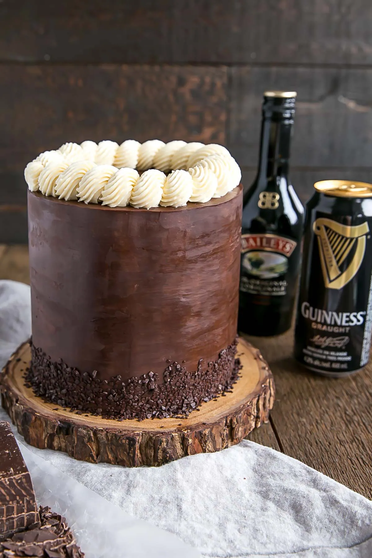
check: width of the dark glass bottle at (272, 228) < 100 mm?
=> Yep
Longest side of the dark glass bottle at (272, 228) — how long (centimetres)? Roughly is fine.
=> Estimated 22 cm.
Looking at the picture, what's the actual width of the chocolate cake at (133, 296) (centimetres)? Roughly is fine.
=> Roughly 15 cm.
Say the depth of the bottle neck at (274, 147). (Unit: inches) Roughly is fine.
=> Roughly 34 in from the viewpoint.
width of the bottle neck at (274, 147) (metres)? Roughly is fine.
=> I'd estimate 0.03 m.
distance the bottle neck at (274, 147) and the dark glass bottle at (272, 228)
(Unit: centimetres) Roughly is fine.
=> The distance is about 7 cm.
